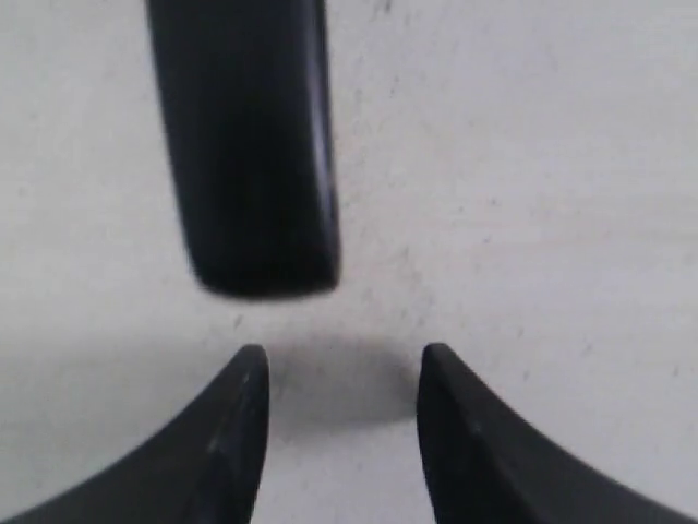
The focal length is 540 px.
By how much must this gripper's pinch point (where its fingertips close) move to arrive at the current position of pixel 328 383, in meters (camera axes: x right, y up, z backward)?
(-0.004, -0.004, -0.013)

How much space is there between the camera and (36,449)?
0.143 m

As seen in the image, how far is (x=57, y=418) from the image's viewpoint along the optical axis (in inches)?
5.57

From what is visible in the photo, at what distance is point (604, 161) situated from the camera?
4.79 inches

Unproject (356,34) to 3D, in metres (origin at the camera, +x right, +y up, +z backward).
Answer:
(0.002, 0.047, -0.124)

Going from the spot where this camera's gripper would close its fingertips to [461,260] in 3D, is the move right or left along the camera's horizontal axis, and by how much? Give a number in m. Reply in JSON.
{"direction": "right", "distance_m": 0.028}

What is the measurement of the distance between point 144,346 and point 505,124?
0.103 meters

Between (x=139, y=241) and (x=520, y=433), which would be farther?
(x=139, y=241)

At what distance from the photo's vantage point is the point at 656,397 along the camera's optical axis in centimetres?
12.6

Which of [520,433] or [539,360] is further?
[539,360]

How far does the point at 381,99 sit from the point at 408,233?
3.2 cm

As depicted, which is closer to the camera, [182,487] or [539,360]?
[182,487]

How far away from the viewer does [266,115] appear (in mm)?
125

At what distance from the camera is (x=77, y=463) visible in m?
0.142

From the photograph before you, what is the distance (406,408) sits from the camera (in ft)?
0.431

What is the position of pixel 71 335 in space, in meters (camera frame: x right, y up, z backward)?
(-0.070, -0.025, -0.139)

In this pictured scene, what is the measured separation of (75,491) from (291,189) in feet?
0.252

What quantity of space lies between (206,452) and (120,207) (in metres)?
0.078

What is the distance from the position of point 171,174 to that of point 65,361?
0.185 ft

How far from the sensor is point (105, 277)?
136mm

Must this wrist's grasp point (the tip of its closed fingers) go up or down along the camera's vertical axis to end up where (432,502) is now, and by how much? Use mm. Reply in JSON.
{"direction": "down", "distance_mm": 20}

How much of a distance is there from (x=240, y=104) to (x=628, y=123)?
0.288 ft

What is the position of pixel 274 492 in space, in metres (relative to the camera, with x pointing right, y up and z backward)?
(-0.018, -0.064, -0.137)

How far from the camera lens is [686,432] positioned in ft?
0.413

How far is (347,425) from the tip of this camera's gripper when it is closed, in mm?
19
